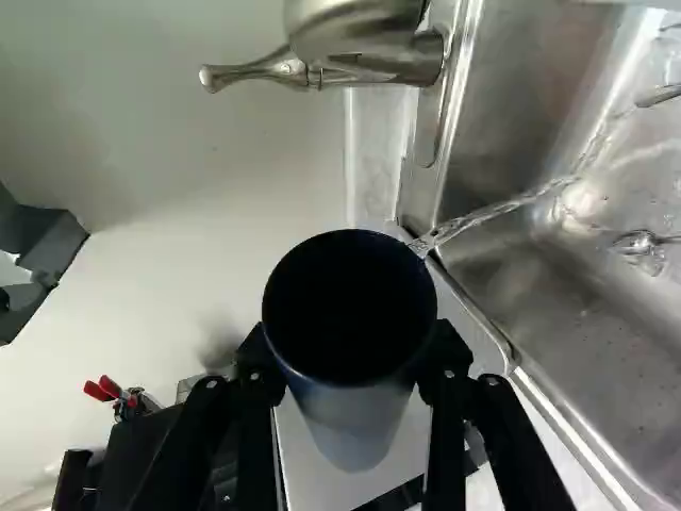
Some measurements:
Estimate the camera's range to the wall @ (181,266). A rough figure will do. Use a full sentence.
Answer: The wall @ (181,266) appears at a camera distance of 48cm.
Give an estimate of the distance between the wall @ (181,266) and the sink @ (595,362). A rough figure will do. Use a full sentence.
Answer: In the real scene, the wall @ (181,266) and the sink @ (595,362) are separated by 64cm, point to point.
Can you measure the spot at pixel (479,28) to the spot at pixel (214,63)? A rough figure will do. Use a full sentence.
Answer: The spot at pixel (479,28) and the spot at pixel (214,63) are 32cm apart.
So which is further, the spot at pixel (180,252) or the spot at pixel (461,22)? Use a full sentence.
Answer: Of the spot at pixel (180,252) and the spot at pixel (461,22), the one farther from the camera is the spot at pixel (180,252).
